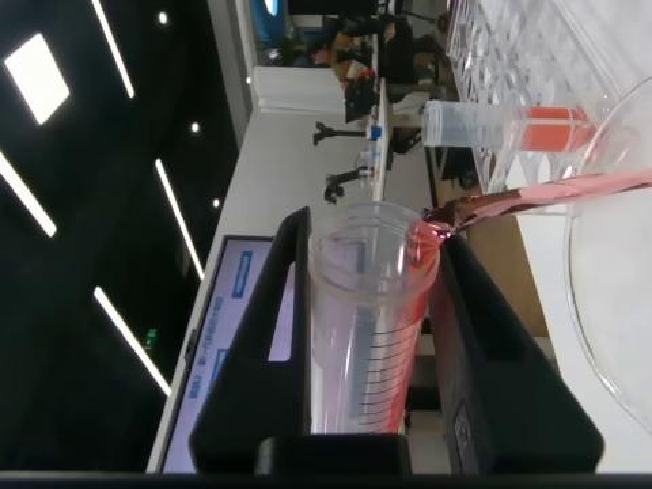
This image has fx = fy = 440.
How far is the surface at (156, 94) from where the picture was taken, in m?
around 5.491 m
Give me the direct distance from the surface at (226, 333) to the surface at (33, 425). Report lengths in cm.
around 239.8 cm
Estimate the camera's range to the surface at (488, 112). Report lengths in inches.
around 11.3 in
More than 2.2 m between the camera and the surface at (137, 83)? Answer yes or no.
yes
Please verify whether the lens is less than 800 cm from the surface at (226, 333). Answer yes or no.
yes
